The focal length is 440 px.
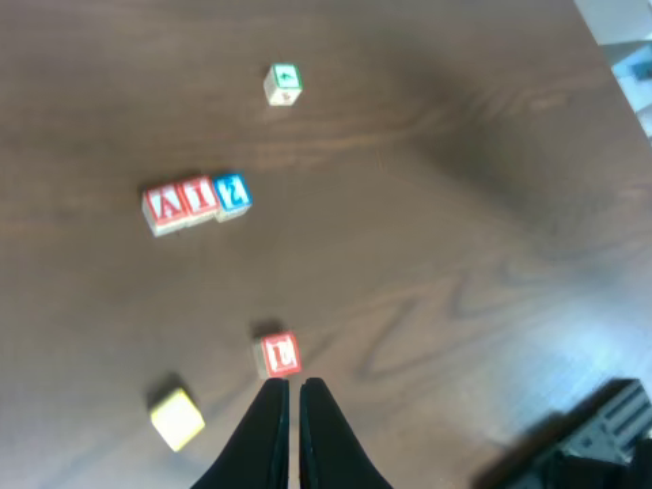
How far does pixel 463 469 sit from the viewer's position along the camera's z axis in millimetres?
468

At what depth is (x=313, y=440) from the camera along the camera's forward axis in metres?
0.07

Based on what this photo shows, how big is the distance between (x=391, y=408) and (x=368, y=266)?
0.479 ft

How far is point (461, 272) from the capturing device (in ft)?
1.77

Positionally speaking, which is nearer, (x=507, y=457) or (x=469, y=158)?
(x=507, y=457)

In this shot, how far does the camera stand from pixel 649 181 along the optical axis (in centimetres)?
77.6

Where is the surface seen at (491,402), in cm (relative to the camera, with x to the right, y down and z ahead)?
(18.3, 17.7, 50.6)

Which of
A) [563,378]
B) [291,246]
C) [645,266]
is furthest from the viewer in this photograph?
[645,266]

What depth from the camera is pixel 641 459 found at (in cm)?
40.2

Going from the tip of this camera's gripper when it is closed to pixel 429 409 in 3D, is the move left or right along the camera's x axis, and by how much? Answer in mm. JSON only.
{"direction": "right", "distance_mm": 116}

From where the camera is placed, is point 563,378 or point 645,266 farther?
point 645,266

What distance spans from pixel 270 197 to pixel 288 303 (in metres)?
0.11

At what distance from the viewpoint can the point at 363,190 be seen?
507mm

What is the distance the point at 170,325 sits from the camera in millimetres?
374

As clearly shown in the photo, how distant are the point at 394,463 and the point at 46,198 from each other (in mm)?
403

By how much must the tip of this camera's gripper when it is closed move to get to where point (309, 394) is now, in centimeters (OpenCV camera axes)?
(0.5, -0.6, -1.4)

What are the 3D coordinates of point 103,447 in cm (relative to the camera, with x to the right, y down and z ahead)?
(-17.3, 15.8, 32.8)

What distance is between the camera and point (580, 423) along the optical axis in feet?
1.75

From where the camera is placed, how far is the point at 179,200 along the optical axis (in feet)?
1.24

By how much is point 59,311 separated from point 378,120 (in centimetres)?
40.4

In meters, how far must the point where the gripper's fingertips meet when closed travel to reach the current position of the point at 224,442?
0.32

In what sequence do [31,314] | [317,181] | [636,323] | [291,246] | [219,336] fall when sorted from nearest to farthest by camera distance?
[31,314], [219,336], [291,246], [317,181], [636,323]

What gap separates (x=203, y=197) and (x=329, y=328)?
0.581 ft

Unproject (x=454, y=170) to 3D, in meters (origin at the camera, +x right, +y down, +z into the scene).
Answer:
(0.163, -0.095, 0.580)

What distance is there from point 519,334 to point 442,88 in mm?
336

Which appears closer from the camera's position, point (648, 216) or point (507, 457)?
point (507, 457)

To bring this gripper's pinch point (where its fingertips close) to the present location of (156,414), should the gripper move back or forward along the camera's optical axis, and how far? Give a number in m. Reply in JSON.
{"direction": "forward", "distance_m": 0.229}
